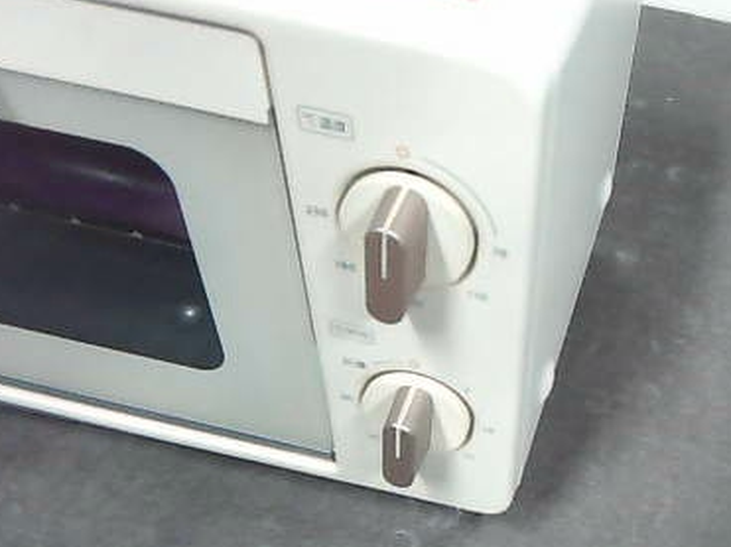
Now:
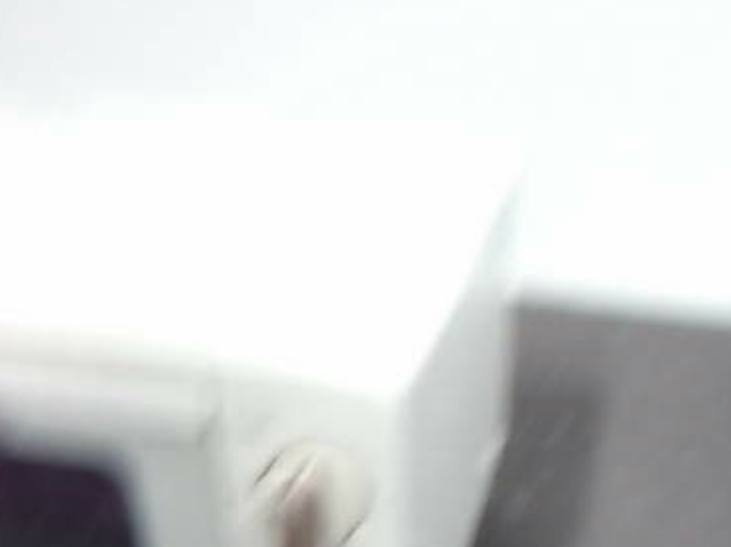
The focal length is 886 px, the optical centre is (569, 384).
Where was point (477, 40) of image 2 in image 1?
out of view
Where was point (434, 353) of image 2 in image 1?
[580, 39]
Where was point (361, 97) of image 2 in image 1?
out of view
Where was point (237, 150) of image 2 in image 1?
out of view
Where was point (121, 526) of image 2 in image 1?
[165, 243]
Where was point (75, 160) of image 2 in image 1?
out of view
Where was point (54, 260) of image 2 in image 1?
out of view
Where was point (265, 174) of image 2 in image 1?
out of view
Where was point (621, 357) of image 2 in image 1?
out of view
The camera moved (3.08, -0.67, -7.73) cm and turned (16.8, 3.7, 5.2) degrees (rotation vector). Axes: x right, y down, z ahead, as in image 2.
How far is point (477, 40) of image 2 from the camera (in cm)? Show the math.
Match in image 1: out of view, so can't triangulate
Estimated depth: about 66.1 cm
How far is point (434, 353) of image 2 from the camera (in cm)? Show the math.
Match in image 1: (580, 39)
Lens distortion: small
Corrected for the turn = (580, 39) rotated by (-16.8, -3.7, -5.2) degrees = (506, 317)
Shift in x = 506 - 434 = 72 px
Pixels from centre = 506 - 569 = -63 px
Depth = (focal length * move right - pixels from centre * move ahead) / shift = (886 * 3.08 - (-63) * (-7.73)) / 72 = (2728.88 - 486.99) / 72 = 2241.89 / 72 = 31.1 cm
